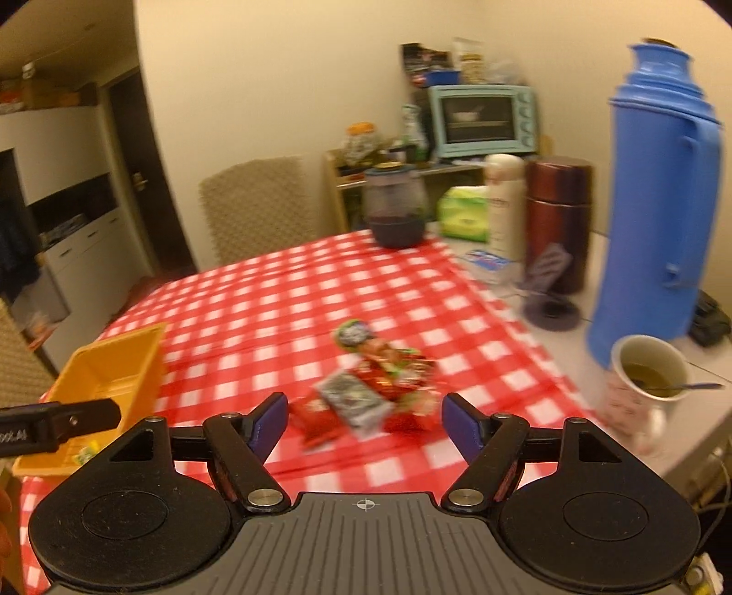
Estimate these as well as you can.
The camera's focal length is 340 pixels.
Does the width of the red packet seen at (314, 416) fall short of 20 mm? (Y/N)
N
Relative to the mug seen at (639, 414), which way is the red packet seen at (314, 416) in the photo: right or left?
left
If the mug seen at (639, 414) is the reference, is the red packet seen at (314, 416) closer to the camera or farther away?
farther
